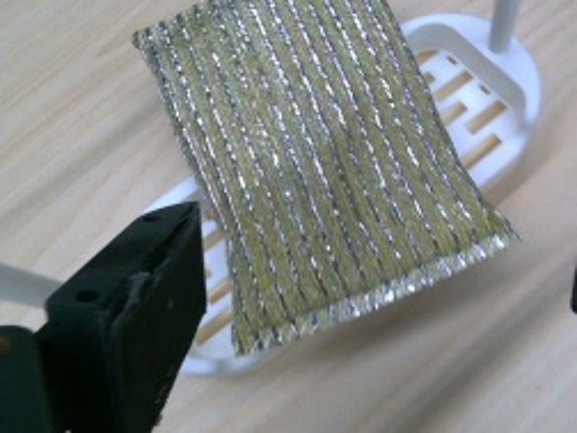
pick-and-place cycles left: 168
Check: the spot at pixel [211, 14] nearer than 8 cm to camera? no
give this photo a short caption sparkly scrubbing pad on a white rack
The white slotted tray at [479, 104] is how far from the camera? 17.6 cm
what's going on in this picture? a striped, shiny scrubbing pad rests on a white slotted holder on a light wood-look surface, with a black gripper part at the left edge.
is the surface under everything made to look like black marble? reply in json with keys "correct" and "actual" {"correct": false, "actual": "light wood look"}
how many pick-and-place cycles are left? there are 168 cycles left.
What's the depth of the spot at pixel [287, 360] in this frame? 17.8 cm
